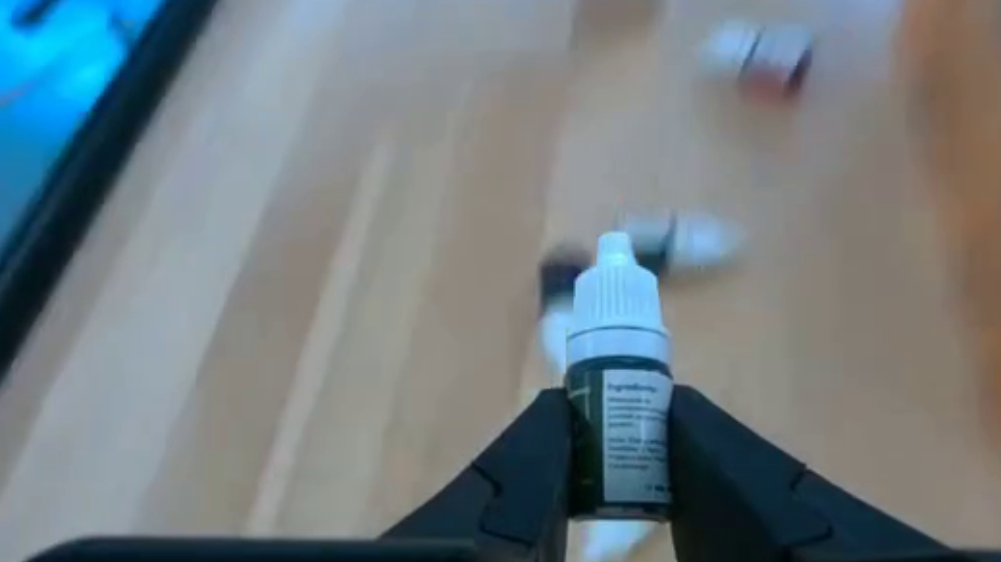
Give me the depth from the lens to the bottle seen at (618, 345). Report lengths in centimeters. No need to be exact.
about 10 centimeters
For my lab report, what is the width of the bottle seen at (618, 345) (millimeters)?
about 17 millimeters
